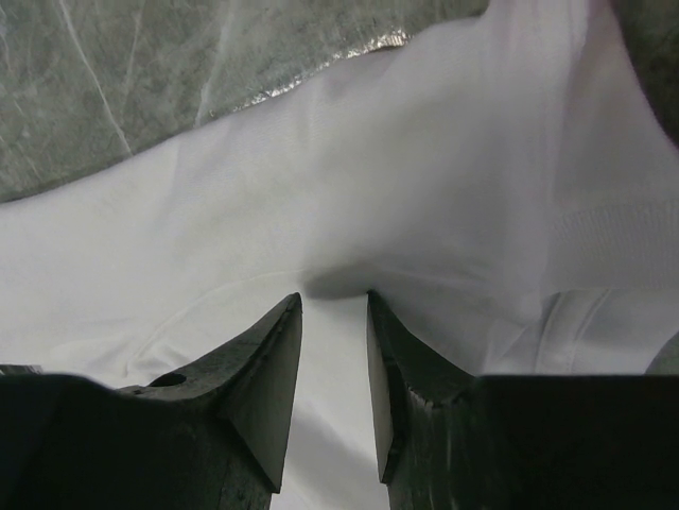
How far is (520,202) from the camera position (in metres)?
0.110

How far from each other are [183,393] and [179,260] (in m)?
0.118

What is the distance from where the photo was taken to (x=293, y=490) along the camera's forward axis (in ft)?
0.798

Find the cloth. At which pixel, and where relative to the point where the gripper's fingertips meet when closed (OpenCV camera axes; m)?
(371, 170), offset (0.012, -0.043, -0.027)

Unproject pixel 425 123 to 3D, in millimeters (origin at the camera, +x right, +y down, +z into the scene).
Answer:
(20, -34, 109)

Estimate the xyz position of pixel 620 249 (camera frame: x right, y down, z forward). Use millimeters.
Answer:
(70, -1, 106)

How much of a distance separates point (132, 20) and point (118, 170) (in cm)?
5.8

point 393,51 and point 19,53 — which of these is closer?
point 393,51

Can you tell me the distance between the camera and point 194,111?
0.140 metres

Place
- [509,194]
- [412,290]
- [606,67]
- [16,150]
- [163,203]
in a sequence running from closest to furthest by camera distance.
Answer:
[606,67]
[509,194]
[412,290]
[163,203]
[16,150]

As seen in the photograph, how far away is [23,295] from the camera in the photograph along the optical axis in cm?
25.0

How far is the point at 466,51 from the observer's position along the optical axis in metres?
0.096

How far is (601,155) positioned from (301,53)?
0.082 meters

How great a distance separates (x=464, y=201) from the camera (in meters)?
0.116

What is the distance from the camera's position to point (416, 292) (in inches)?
5.51

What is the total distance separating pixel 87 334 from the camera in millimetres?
245

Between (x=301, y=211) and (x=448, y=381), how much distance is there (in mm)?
81

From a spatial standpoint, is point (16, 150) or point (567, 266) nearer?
point (567, 266)
